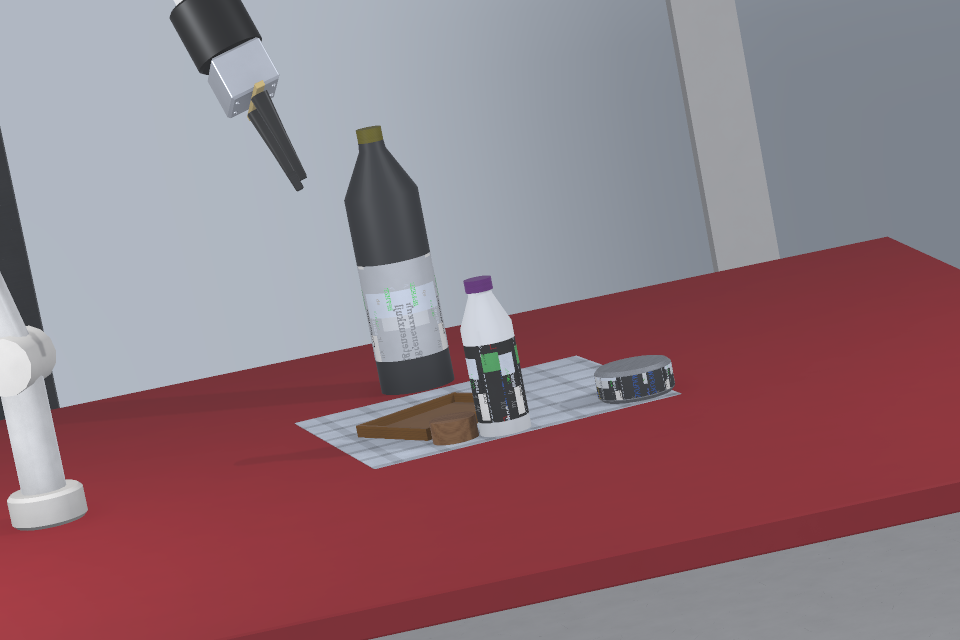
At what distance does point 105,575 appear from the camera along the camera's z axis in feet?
10.652

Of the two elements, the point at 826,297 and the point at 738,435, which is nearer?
the point at 738,435

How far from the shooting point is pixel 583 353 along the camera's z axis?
395.5 centimetres

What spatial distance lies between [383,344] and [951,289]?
66.9cm

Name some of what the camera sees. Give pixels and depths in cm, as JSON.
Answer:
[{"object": "can", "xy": [634, 379], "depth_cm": 359.2}]

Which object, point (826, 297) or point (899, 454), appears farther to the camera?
point (826, 297)

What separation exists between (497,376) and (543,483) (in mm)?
281

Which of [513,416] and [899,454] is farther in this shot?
[513,416]

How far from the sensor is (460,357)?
4.088 metres

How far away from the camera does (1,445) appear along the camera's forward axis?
4.084m

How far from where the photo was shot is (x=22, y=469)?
3.537 m

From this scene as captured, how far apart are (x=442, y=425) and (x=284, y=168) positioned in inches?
13.24

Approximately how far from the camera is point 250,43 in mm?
3400

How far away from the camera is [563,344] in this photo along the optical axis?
4.041 m

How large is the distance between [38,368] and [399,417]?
43.6 centimetres

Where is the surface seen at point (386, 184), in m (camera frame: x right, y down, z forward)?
(-0.109, -0.157, 3.877)

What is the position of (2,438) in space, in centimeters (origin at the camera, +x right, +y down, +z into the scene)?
(-59.1, 14.7, 413.3)

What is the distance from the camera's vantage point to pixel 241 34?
3402mm
